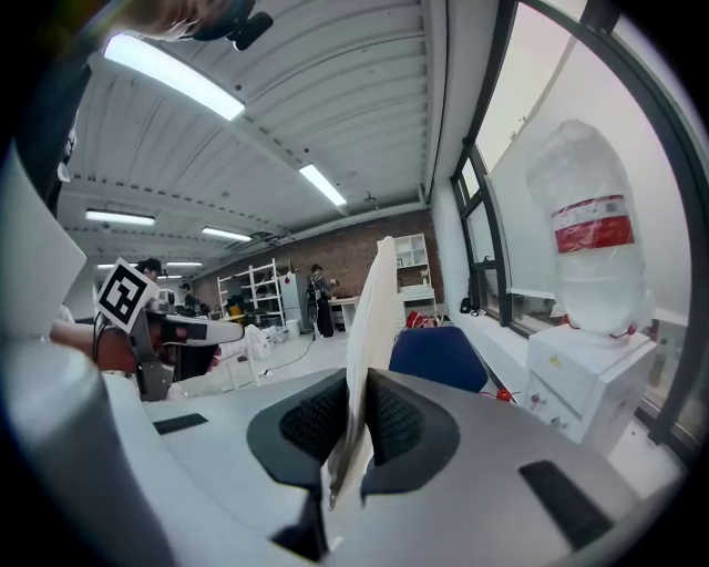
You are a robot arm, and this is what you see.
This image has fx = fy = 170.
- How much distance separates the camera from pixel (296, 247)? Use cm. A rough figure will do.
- Estimated at 454 centimetres.
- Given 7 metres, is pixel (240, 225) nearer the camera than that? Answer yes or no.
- yes
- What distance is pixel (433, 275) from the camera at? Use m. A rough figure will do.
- Maybe 3.62 metres.
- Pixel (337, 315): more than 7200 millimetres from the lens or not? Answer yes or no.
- no
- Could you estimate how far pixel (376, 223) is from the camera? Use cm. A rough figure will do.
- Around 391 centimetres.
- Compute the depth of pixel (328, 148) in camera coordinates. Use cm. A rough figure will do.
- It's about 190 centimetres away.
